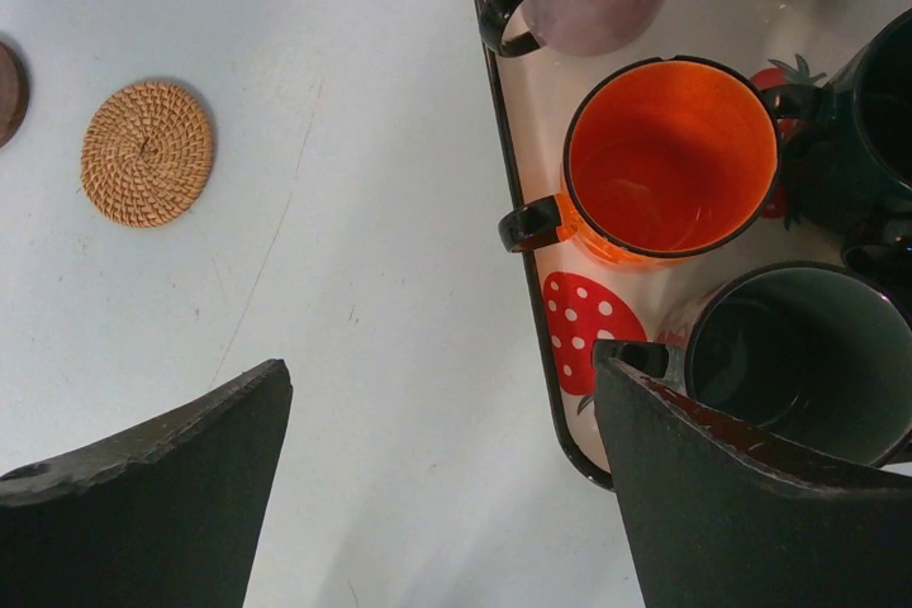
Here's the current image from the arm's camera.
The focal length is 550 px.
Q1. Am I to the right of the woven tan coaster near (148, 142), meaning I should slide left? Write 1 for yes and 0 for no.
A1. 1

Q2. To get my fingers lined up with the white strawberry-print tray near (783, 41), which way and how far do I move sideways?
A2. right: 19.4 centimeters

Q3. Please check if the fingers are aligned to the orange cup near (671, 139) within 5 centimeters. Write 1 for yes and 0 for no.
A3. 0

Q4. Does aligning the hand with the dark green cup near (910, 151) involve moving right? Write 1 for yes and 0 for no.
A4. 1

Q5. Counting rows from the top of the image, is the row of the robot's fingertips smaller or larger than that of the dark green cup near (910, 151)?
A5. larger

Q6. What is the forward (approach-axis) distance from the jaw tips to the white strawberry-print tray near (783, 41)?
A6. around 23.0 centimeters

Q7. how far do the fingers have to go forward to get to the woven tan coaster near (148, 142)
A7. around 23.5 centimeters

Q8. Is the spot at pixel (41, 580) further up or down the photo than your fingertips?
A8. down

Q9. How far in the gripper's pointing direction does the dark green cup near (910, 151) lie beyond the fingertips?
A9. around 15.6 centimeters

